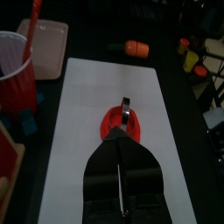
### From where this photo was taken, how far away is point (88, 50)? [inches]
17.5

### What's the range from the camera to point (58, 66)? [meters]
0.384

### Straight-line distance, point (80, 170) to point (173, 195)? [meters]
0.184

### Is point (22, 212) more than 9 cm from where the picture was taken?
yes

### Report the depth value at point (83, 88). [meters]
0.366

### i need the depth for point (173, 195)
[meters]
0.265

